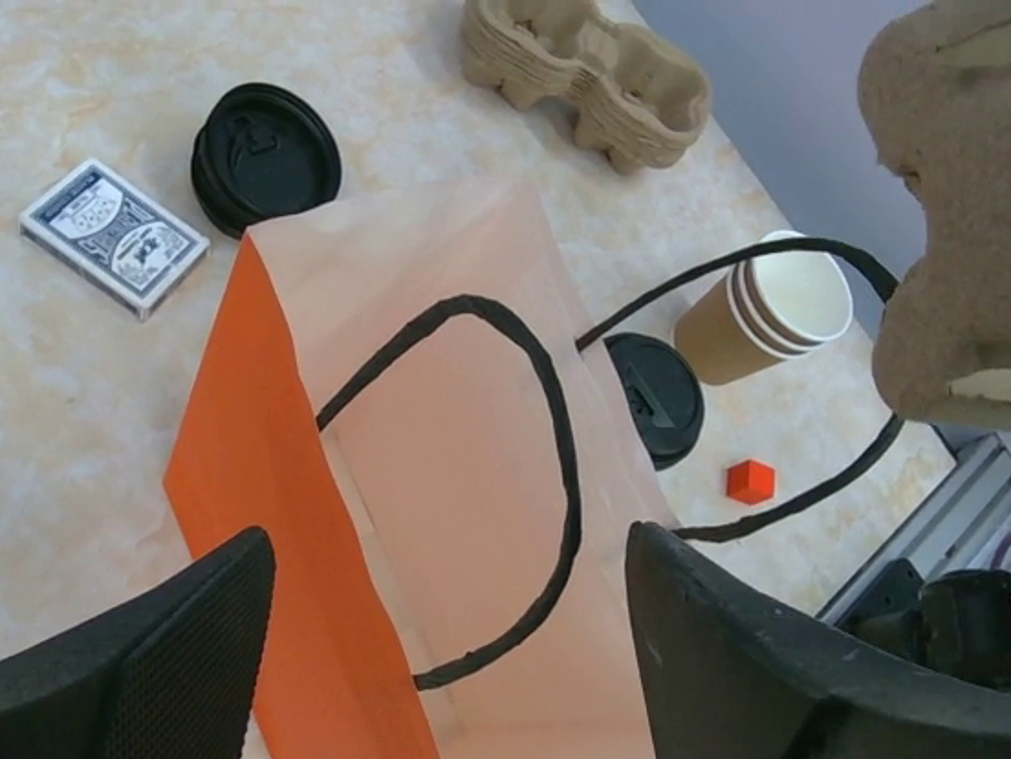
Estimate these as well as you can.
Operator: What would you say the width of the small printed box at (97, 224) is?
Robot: Approximately 9.1 cm.
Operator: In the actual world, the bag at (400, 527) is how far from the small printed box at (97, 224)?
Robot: My estimate is 26.0 cm.
